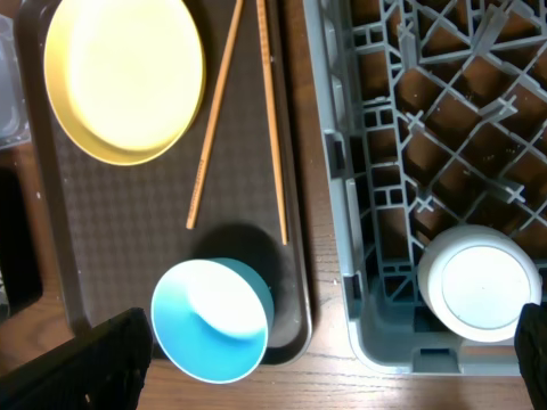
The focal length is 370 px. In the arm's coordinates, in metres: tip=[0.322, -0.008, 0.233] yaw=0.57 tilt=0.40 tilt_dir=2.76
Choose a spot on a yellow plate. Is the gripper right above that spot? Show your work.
Yellow plate: at (122, 60)
Where the gripper would land: (392, 216)
Gap right in the picture ≈ -0.273 m
Gap up in the picture ≈ 0.149 m
Picture right, in the arm's axes = (cos(yaw), sin(yaw)) = (cos(0.57), sin(0.57)) = (0.842, 0.540)
Picture up, in the arm's axes = (-sin(yaw), cos(yaw)) = (-0.540, 0.842)
Move = gap right * picture right + gap up * picture up = -0.273 * (0.842, 0.540) + 0.149 * (-0.540, 0.842) = (-0.310, -0.022) m
New position = tip + move = (0.322, -0.008) + (-0.310, -0.022) = (0.012, -0.030) m
Distance to move = sqrt((-0.310)^2 + (-0.022)^2) = 0.311 m
Lined up (within 0.02 m)? 0.311 >= 0.02, so no
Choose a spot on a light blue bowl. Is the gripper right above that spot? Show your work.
Light blue bowl: at (217, 353)
Where the gripper would land: (392, 216)
Gap right in the picture ≈ -0.167 m
Gap up in the picture ≈ -0.141 m
Picture right, in the arm's axes = (cos(yaw), sin(yaw)) = (cos(0.57), sin(0.57)) = (0.842, 0.540)
Picture up, in the arm's axes = (-sin(yaw), cos(yaw)) = (-0.540, 0.842)
Move = gap right * picture right + gap up * picture up = -0.167 * (0.842, 0.540) + (-0.141) * (-0.540, 0.842) = (-0.064, -0.209) m
New position = tip + move = (0.322, -0.008) + (-0.064, -0.209) = (0.258, -0.217) m
Distance to move = sqrt((-0.064)^2 + (-0.209)^2) = 0.219 m
Lined up (within 0.02 m)? 0.219 >= 0.02, so no
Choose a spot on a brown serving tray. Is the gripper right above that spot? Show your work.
Brown serving tray: at (117, 205)
Where the gripper would land: (392, 216)
Gap right in the picture ≈ -0.295 m
Gap up in the picture ≈ -0.001 m
Picture right, in the arm's axes = (cos(yaw), sin(yaw)) = (cos(0.57), sin(0.57)) = (0.842, 0.540)
Picture up, in the arm's axes = (-sin(yaw), cos(yaw)) = (-0.540, 0.842)
Move = gap right * picture right + gap up * picture up = -0.295 * (0.842, 0.540) + (-0.001) * (-0.540, 0.842) = (-0.248, -0.160) m
New position = tip + move = (0.322, -0.008) + (-0.248, -0.160) = (0.074, -0.168) m
Distance to move = sqrt((-0.248)^2 + (-0.160)^2) = 0.295 m
Lined up (within 0.02 m)? 0.295 >= 0.02, so no
